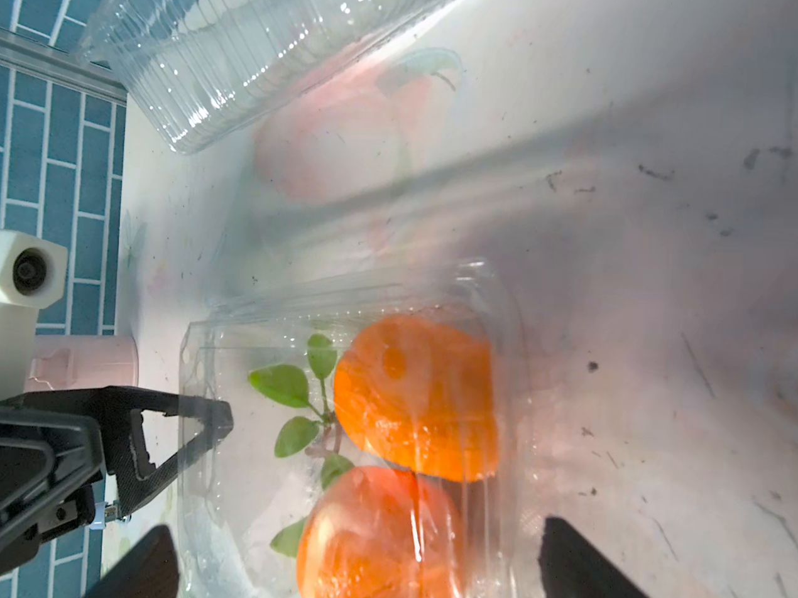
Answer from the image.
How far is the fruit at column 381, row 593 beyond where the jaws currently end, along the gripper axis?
~0.8 in
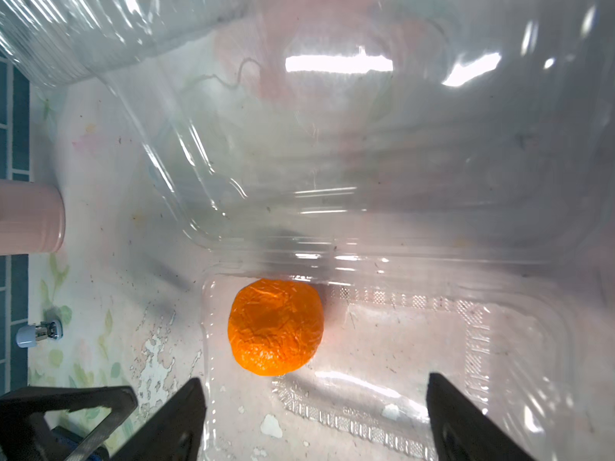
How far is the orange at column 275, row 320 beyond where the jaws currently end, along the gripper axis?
~1.5 in
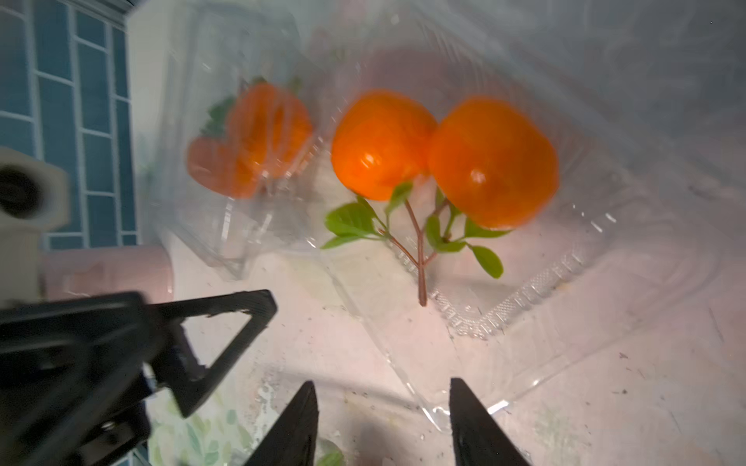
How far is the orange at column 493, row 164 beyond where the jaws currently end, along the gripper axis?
~2.1 in
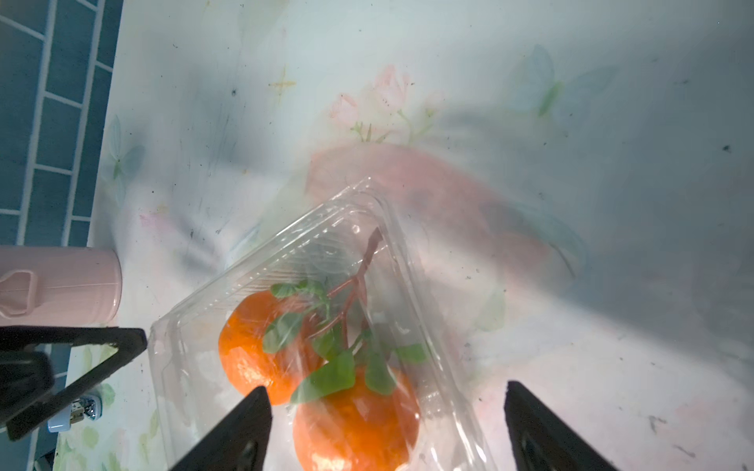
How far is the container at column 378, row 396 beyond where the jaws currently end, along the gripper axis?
~0.8 in
